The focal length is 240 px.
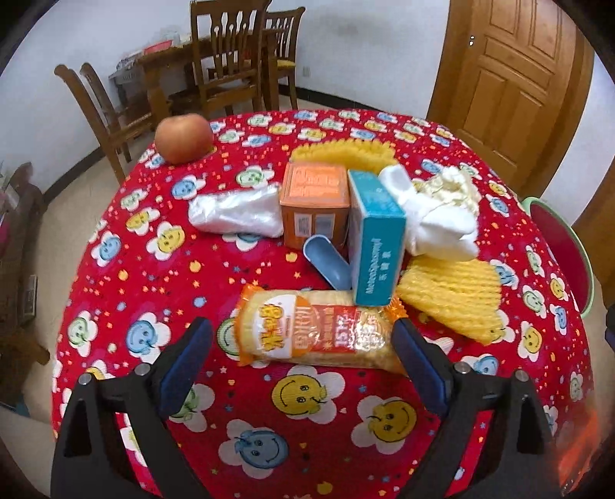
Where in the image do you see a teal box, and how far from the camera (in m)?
(379, 246), 0.096 m

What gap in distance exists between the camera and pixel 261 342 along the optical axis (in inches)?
4.59

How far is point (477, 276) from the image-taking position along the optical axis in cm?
14.1

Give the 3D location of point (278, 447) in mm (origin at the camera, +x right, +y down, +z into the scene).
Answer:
(-14, 103, 95)

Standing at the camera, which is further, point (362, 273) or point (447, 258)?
point (447, 258)

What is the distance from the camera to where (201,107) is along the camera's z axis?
0.873 m

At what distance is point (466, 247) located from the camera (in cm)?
11.8

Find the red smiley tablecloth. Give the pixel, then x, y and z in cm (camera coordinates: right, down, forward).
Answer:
[292,426], at (-0.7, 9.3, 10.2)

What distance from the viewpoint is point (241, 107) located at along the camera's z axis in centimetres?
169.8

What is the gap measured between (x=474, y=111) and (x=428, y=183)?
1762 mm

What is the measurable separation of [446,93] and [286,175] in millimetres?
1691

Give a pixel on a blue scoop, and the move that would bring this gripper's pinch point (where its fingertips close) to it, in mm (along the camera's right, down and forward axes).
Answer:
(327, 265), offset (14, -28, 18)

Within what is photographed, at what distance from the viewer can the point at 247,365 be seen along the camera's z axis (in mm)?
124

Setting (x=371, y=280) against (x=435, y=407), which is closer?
(x=435, y=407)

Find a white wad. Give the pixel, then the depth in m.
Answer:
(438, 227), 0.123 m

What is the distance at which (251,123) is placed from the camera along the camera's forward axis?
0.317 meters

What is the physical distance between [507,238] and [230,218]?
272 millimetres

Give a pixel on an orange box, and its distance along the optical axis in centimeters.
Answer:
(315,204), 14.1 centimeters

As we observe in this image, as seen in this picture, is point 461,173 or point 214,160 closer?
point 461,173

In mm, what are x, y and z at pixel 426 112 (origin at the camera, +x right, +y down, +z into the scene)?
(846, -988, 1268)

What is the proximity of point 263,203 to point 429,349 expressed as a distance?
0.138m

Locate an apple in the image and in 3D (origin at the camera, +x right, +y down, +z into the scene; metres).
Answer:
[183,138], at (-0.142, -0.135, 0.227)

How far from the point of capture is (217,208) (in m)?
0.160
